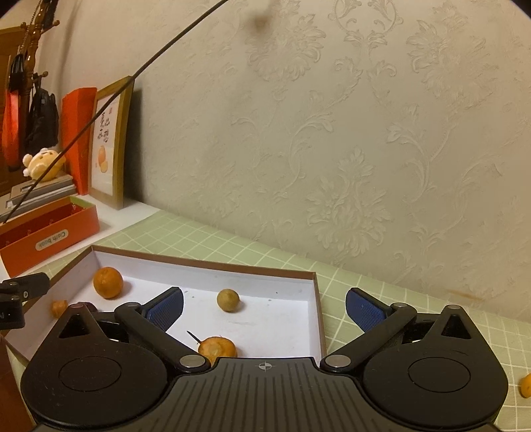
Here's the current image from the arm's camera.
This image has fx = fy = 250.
<question>Would a person facing the camera see the small tan round fruit @ x=228, y=300 to the right of the orange mandarin @ x=107, y=281?</question>
<answer>No.</answer>
<question>Would the orange mandarin @ x=107, y=281 have to move rightward in the picture to reach its centre?</question>
<answer>Yes.</answer>
